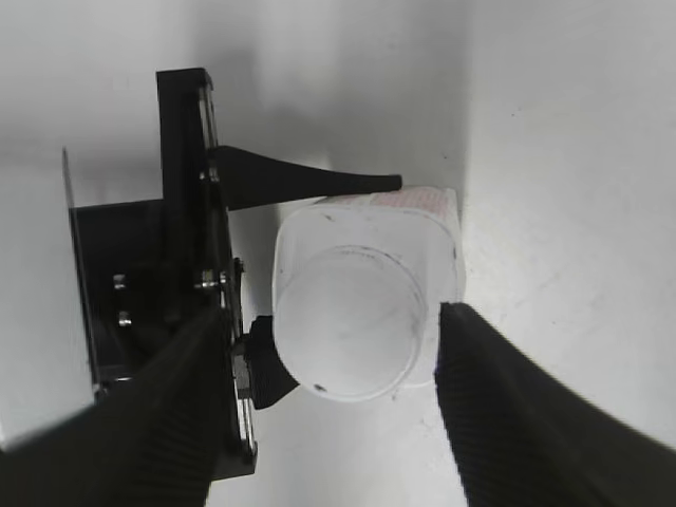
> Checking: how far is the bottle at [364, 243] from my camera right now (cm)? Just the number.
13.9
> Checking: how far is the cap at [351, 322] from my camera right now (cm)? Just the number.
12.2
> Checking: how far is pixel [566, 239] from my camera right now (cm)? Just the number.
22.5
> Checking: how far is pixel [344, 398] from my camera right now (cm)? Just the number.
12.7
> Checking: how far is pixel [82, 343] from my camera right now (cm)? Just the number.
10.6
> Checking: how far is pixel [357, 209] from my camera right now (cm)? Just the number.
14.7
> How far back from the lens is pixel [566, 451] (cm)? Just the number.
6.6
